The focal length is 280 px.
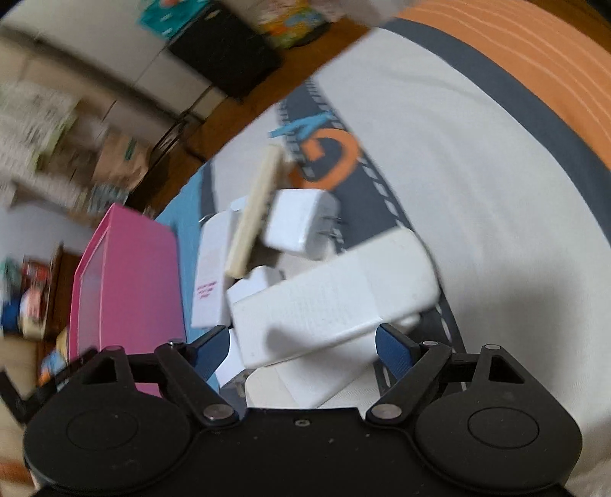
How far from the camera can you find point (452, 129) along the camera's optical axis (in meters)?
0.17

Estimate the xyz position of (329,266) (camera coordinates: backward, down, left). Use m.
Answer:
(-0.175, 0.001, -0.016)

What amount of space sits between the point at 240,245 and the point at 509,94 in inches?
9.87

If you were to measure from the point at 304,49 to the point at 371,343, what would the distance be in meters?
1.50

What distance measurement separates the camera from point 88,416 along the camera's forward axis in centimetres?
4.4

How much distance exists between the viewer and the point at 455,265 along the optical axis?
15.6cm

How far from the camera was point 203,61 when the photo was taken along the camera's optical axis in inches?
40.29

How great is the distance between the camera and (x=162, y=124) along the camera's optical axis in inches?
56.74

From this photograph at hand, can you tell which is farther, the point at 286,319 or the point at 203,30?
the point at 203,30

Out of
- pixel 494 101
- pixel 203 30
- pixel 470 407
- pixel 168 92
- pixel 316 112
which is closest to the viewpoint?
pixel 470 407

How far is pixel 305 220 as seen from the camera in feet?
0.68

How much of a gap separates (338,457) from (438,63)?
0.29m

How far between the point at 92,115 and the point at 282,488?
189.0 centimetres

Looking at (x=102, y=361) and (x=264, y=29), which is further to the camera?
(x=264, y=29)

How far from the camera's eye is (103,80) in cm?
104.3

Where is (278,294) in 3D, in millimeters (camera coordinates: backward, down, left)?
(-185, 20, 16)

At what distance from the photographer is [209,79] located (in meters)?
1.12

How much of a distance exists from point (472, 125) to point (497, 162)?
3.7cm

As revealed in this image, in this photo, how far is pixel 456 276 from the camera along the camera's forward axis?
15.3 cm

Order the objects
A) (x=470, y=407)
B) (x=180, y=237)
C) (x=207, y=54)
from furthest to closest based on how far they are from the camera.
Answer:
1. (x=207, y=54)
2. (x=180, y=237)
3. (x=470, y=407)

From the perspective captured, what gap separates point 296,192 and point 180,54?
128.2 centimetres

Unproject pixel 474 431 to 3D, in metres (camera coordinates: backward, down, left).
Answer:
(-0.044, 0.035, -0.036)

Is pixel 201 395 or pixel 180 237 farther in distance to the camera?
pixel 180 237
